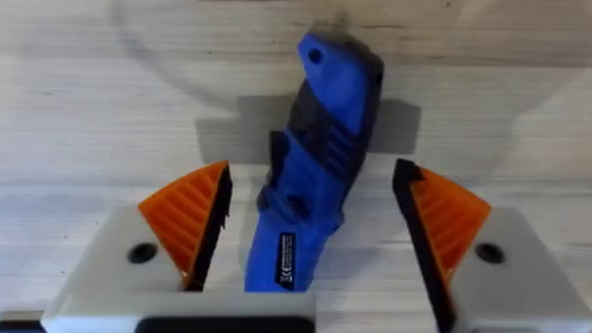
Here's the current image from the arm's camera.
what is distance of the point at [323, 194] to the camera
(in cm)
20.1 centimetres
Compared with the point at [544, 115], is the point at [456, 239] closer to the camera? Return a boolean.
true
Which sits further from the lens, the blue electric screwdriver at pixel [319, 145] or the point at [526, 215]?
the point at [526, 215]
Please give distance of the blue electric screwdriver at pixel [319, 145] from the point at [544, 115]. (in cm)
14.3 centimetres
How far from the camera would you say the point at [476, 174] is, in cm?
24.0 centimetres
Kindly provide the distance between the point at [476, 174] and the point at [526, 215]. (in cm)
5.9 centimetres
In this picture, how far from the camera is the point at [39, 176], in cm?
24.6 centimetres
